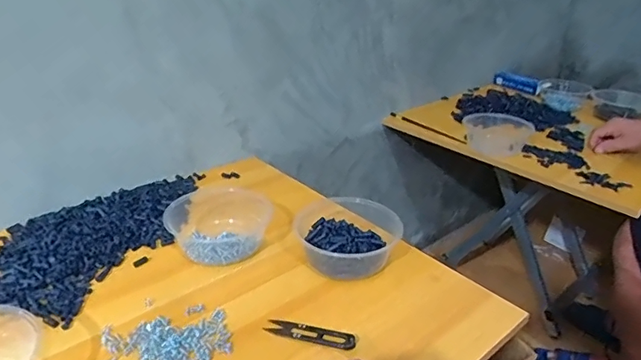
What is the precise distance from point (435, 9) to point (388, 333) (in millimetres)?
793

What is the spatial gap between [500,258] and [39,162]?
1.112 meters

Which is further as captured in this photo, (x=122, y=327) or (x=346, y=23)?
(x=346, y=23)

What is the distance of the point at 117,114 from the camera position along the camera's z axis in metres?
0.727

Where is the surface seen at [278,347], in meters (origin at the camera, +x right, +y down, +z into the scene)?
(-0.043, 0.174, 0.503)

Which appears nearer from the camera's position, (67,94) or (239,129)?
(67,94)

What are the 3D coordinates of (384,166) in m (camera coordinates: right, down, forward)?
(0.158, -0.034, 1.170)

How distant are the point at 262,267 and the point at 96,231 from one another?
0.773ft

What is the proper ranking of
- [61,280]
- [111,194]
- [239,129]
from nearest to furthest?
1. [61,280]
2. [111,194]
3. [239,129]

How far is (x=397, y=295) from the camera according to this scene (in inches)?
22.16

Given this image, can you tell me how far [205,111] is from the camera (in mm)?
810

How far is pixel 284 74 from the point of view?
88.1 centimetres

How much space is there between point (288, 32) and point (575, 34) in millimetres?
748

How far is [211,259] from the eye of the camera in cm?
60.8

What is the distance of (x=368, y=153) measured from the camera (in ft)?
3.691

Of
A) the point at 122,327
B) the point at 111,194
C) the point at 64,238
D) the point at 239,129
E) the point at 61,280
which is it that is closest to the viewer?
the point at 122,327

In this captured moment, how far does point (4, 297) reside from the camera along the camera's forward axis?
55.3 centimetres

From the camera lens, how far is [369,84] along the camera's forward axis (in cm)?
103.7

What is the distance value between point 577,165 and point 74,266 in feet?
2.665

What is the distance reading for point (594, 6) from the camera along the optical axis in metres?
1.043

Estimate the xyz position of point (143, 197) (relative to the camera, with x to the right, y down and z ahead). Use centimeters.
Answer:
(-26.8, 2.7, 73.7)

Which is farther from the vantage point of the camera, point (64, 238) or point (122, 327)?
point (64, 238)

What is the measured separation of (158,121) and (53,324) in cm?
34.6
